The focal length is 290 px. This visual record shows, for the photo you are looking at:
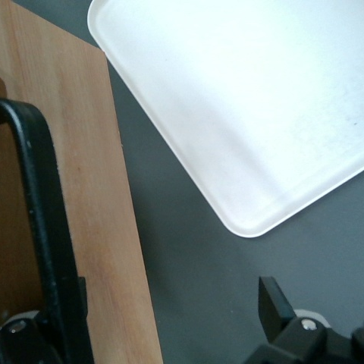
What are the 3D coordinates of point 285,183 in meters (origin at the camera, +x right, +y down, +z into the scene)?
(0.117, 0.001, 0.329)

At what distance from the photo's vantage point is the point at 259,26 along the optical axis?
1.062 feet

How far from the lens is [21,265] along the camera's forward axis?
0.425ft

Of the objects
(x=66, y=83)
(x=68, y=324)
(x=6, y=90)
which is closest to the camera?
(x=68, y=324)

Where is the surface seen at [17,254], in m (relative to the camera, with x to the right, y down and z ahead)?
(-0.072, 0.032, 0.129)

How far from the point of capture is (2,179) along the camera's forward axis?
0.130 metres

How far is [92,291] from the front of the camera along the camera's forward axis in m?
0.169

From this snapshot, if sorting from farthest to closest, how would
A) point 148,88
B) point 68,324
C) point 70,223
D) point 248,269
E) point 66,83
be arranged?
point 148,88
point 248,269
point 66,83
point 70,223
point 68,324

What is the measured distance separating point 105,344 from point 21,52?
173 mm

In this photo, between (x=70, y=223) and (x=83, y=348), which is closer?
(x=83, y=348)

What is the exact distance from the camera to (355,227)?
0.306m

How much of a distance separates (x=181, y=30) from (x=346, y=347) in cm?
36.7

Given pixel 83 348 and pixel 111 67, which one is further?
pixel 111 67

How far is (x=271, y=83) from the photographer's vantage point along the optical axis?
1.065 feet

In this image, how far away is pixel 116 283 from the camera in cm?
19.0

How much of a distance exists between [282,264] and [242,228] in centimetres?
6.2

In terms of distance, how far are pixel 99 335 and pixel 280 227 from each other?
239 millimetres

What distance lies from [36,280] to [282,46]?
319mm

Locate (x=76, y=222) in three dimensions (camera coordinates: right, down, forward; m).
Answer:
(-0.061, 0.024, 0.172)

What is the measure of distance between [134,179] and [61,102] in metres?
0.238

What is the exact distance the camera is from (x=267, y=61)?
1.064ft

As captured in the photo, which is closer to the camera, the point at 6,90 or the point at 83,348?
the point at 83,348

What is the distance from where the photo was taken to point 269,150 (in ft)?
1.091
